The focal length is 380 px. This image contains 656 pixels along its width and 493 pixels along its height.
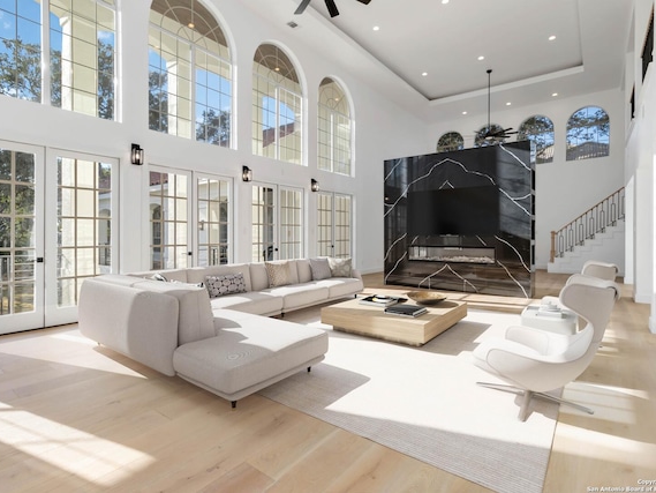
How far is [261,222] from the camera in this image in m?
7.51

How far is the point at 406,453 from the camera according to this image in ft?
6.84

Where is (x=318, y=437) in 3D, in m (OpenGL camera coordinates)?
(-0.06, -1.13, -2.23)

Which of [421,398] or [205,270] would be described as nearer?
[421,398]

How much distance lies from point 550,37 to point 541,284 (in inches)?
208

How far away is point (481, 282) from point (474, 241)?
0.81 meters

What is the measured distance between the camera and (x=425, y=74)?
1008 centimetres

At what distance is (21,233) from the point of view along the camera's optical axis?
4395 millimetres

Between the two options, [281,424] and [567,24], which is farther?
[567,24]

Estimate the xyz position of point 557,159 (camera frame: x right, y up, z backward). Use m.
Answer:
(6.95, 2.62, -11.65)

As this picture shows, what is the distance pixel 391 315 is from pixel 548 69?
907 cm

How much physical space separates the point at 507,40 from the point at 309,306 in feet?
23.8

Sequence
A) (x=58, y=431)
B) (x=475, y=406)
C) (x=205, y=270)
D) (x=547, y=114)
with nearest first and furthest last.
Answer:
(x=58, y=431), (x=475, y=406), (x=205, y=270), (x=547, y=114)

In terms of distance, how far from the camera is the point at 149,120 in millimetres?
5666

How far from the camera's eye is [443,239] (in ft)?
26.6

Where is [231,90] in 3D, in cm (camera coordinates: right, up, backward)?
(-178, 284, -683)

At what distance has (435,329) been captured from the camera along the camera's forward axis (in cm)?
410

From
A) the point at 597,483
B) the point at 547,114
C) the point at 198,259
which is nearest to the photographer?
the point at 597,483

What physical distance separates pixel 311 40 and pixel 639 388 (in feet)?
26.1

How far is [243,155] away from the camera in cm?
698

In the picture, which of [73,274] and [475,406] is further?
[73,274]

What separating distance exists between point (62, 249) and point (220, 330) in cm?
305

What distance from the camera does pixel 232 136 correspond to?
6.86 metres
